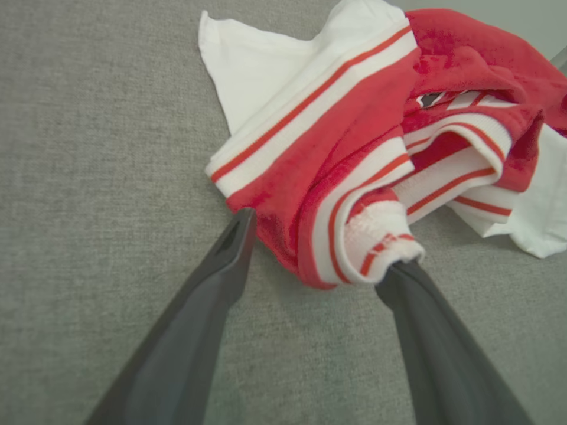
What's the depth of the surface at x=132, y=201 in this frame?

About 11.4 cm

Is the surface at x=470, y=159 farther from the camera than the surface at x=512, y=245, or is it the other way around?

The surface at x=512, y=245

What is the distance between the surface at x=149, y=59 and the surface at x=394, y=396, measured point to point?

About 19.5 cm

distance camera the surface at x=394, y=396

About 12.1 cm

